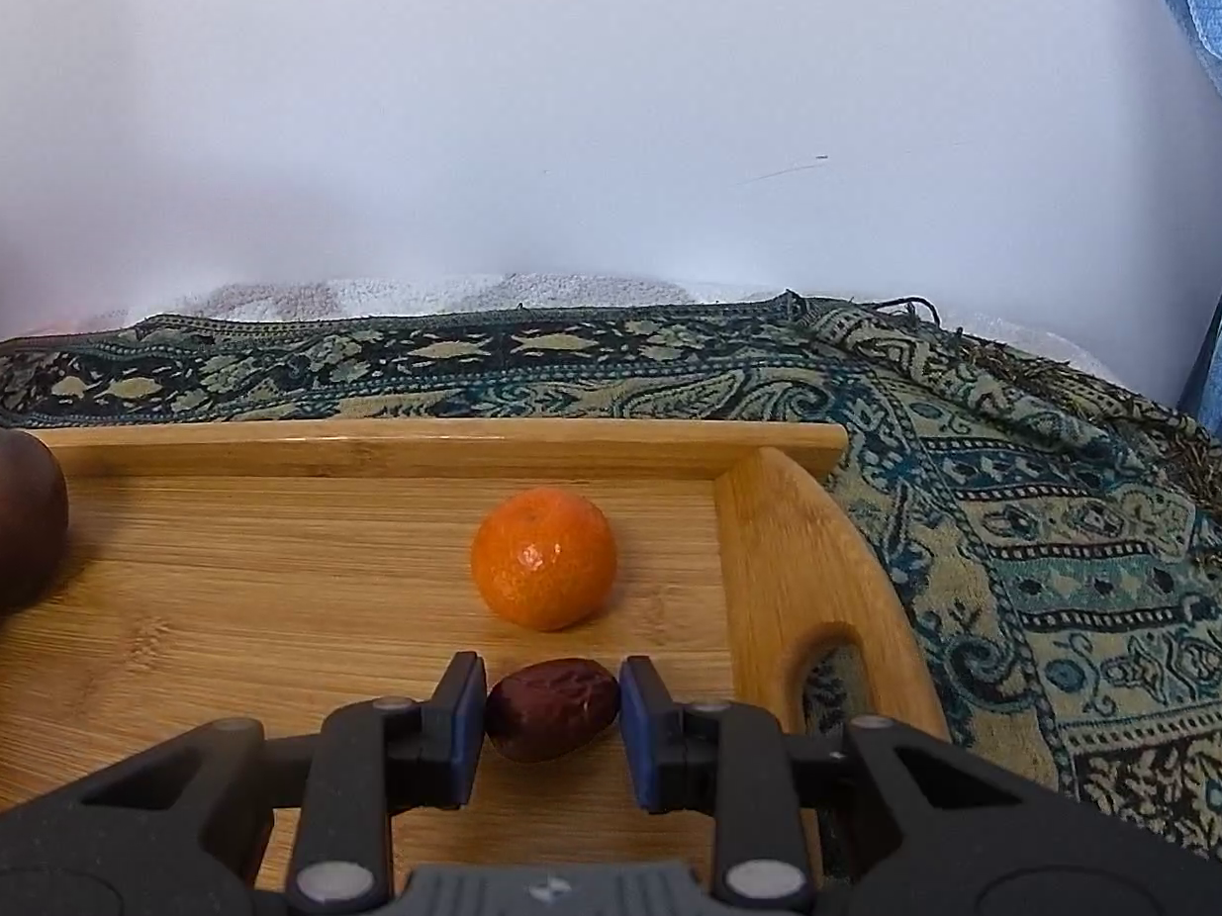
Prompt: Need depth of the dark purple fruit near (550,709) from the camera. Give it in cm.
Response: 13.7

